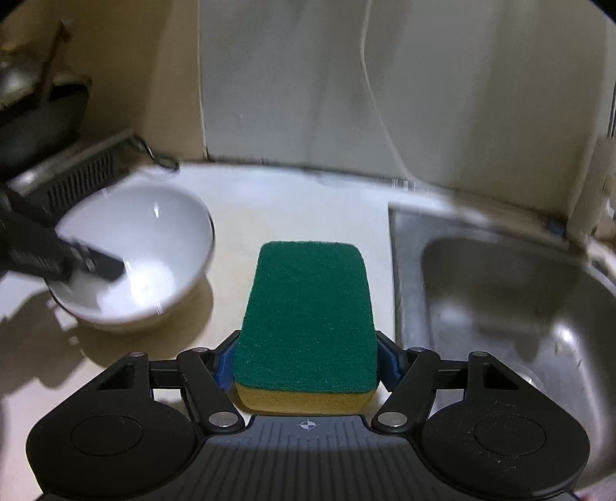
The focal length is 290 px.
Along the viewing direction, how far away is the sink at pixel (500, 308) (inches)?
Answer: The camera is separated from the sink at pixel (500, 308) by 14 inches.
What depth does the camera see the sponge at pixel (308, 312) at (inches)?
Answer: Along the camera's viewing axis, the sponge at pixel (308, 312) is 5 inches out.
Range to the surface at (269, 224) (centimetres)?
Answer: The z-distance from the camera to the surface at (269, 224) is 29 centimetres.
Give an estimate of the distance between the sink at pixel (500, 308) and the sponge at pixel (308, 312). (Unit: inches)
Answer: The real-world distance between the sink at pixel (500, 308) and the sponge at pixel (308, 312) is approximately 14 inches.
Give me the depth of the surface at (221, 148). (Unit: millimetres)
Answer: The surface at (221, 148) appears at a camera distance of 421 millimetres.
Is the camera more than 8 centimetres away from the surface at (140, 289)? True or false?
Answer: true
